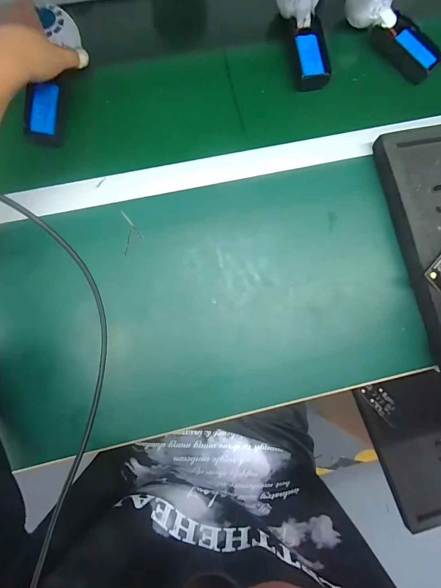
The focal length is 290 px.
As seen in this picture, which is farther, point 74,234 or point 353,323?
point 353,323

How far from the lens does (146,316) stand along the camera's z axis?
370mm

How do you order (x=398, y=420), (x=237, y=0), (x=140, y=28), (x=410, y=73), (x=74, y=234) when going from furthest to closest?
(x=237, y=0)
(x=140, y=28)
(x=398, y=420)
(x=410, y=73)
(x=74, y=234)

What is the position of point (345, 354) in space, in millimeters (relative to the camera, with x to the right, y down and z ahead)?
(156, 75, 378)

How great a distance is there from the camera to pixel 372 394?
0.580 metres

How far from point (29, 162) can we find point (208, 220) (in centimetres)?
27.9

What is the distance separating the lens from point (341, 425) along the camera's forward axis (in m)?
1.043

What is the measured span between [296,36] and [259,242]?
30.9cm

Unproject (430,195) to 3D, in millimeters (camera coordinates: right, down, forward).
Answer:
(281, -134, 398)

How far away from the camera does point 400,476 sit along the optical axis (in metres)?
0.565

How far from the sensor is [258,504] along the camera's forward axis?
1.229ft

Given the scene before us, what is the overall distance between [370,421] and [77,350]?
54.2 centimetres

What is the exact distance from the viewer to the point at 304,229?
1.288 ft

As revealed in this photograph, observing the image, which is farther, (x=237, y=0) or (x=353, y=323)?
(x=237, y=0)

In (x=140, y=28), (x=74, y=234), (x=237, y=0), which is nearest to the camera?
(x=74, y=234)

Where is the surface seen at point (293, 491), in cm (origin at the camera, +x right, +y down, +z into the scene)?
(9.0, 24.5, 37.8)

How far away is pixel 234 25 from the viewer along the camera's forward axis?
1.001 metres

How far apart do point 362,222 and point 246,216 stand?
0.155 meters

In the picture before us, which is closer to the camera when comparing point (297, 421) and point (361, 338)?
point (361, 338)

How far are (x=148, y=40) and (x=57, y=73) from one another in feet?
1.611

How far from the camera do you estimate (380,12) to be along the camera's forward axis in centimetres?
41.1

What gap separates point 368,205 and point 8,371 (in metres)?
0.509

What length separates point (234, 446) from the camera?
1.450 feet
